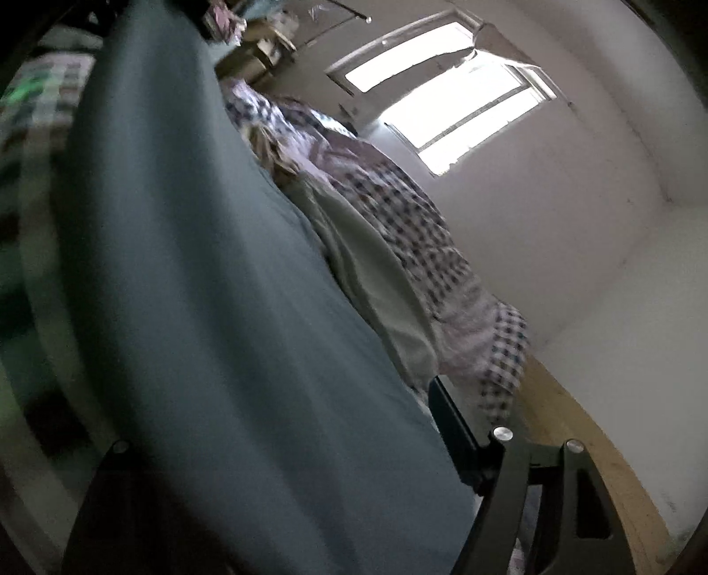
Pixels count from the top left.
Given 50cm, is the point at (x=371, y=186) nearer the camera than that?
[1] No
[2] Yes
1
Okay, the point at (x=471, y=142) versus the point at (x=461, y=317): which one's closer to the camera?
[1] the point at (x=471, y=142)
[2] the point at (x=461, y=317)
2
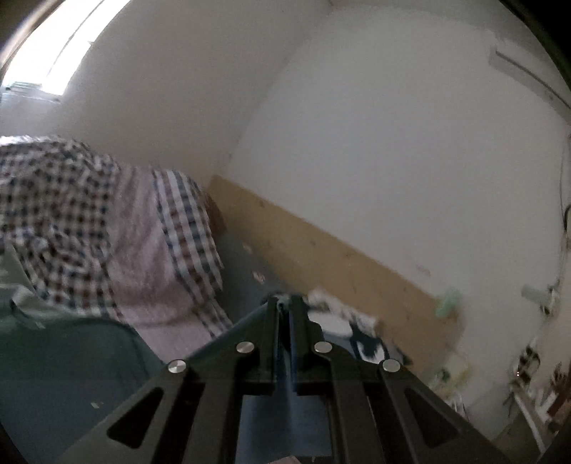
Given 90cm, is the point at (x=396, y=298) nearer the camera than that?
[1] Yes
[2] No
1
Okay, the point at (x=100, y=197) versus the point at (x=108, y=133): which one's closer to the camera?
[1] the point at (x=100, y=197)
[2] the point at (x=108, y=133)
1
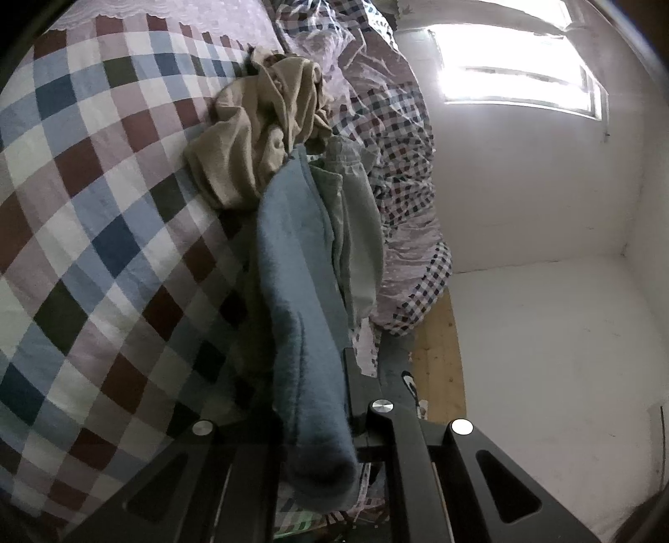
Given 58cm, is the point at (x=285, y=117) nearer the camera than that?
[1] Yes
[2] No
1
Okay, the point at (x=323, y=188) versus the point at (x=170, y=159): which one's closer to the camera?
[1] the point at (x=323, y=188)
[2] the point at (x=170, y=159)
2
